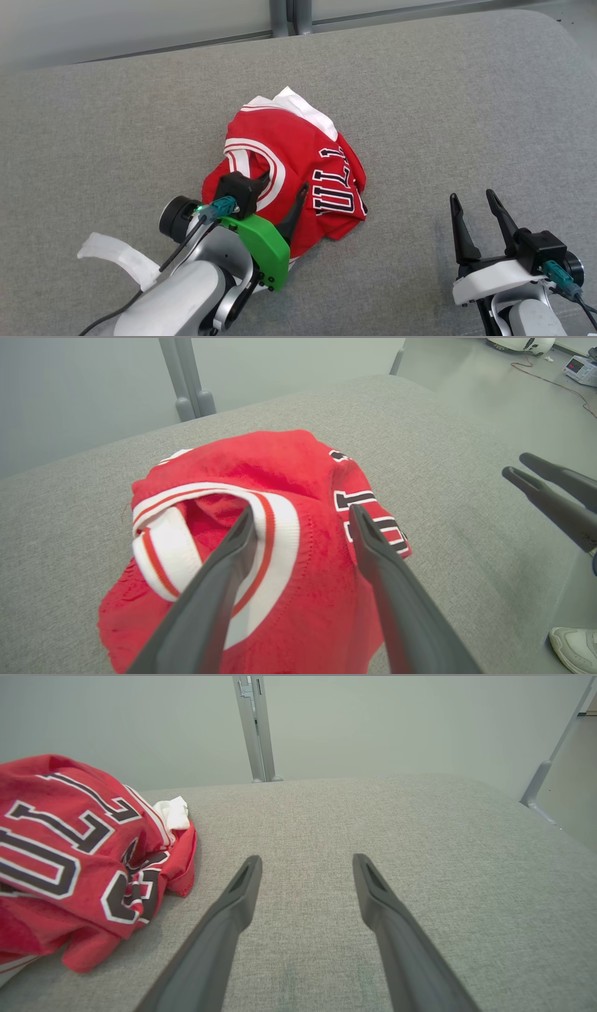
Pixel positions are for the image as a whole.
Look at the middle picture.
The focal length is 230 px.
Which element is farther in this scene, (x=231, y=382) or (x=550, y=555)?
(x=231, y=382)

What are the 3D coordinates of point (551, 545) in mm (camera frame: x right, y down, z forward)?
(306, 57, 258)

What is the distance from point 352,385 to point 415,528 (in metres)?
0.320

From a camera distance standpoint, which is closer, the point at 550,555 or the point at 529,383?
the point at 550,555

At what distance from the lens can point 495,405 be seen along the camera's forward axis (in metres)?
1.495

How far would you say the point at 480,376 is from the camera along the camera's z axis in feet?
5.804

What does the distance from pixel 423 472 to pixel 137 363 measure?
614mm

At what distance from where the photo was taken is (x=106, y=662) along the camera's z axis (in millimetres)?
142

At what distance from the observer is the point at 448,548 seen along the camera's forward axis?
230 millimetres

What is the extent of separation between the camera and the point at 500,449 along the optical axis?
1.200 feet

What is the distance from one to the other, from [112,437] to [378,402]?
0.619 m

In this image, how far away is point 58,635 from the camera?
0.481 ft

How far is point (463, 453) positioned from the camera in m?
0.339

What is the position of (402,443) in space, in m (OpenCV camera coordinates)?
(0.153, -0.081, 0.330)

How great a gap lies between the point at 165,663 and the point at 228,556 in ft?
0.114

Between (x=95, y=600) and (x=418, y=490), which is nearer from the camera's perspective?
(x=95, y=600)

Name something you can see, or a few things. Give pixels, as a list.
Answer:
- garment (280,459)
- shoe (576,646)

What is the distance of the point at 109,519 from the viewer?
0.671 feet
